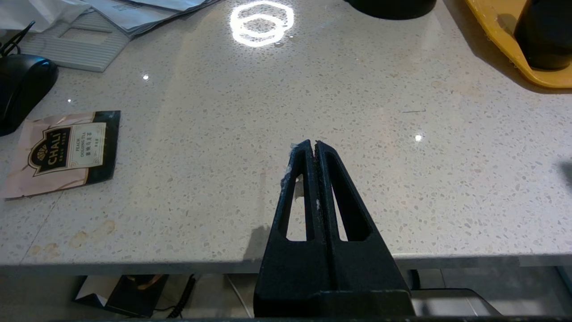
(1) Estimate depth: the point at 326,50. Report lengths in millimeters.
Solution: The depth is 373 mm.
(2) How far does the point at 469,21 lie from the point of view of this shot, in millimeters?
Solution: I'd say 408 mm.
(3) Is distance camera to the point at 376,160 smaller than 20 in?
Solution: yes
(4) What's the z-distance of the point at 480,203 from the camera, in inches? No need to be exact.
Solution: About 10 in from the camera.
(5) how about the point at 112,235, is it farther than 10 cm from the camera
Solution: yes
